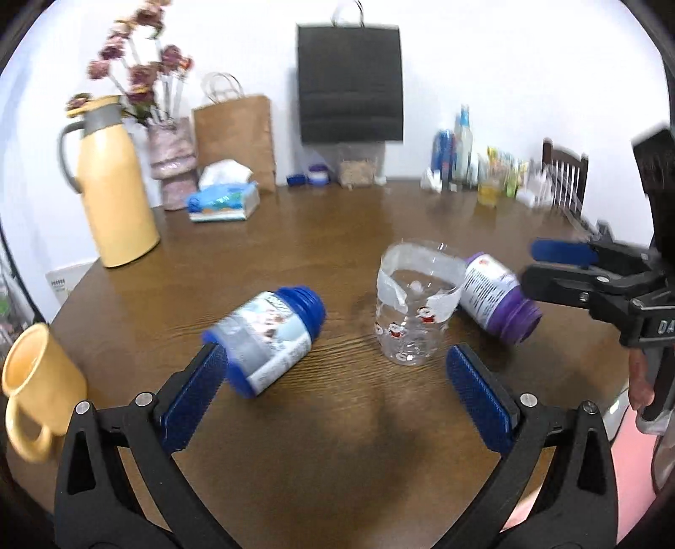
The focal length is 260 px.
Prompt: If you measured straight from the purple-capped jar seen at [500, 297] to pixel [246, 117] with a ruler, what would you get?
Options: 641 millimetres | 963 millimetres
Response: 641 millimetres

Prompt: what is distance between the blue-capped jar seen at [271, 338] and the tissue box seen at [225, 199]
Options: 377 millimetres | 633 millimetres
Response: 377 millimetres

Prompt: Give me the depth of pixel [215, 292].
Options: 299 millimetres | 209 millimetres
Response: 299 millimetres

Prompt: what depth is the brown table seen at [337, 444] at
Options: 73 millimetres | 699 millimetres | 329 millimetres | 155 millimetres
Response: 155 millimetres

Prompt: Tell me which of the blue-capped jar seen at [271, 338] and the tissue box seen at [225, 199] is more distant from the lens.
Options: the blue-capped jar | the tissue box
Response: the tissue box

